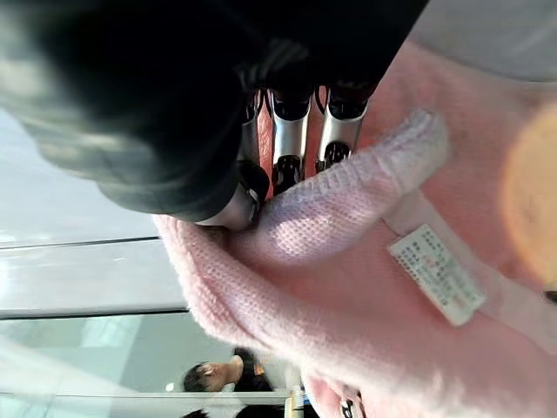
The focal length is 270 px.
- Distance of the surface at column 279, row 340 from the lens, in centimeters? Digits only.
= 11.0
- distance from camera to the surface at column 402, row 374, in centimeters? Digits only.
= 12.9
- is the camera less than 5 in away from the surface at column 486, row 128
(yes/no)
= No.
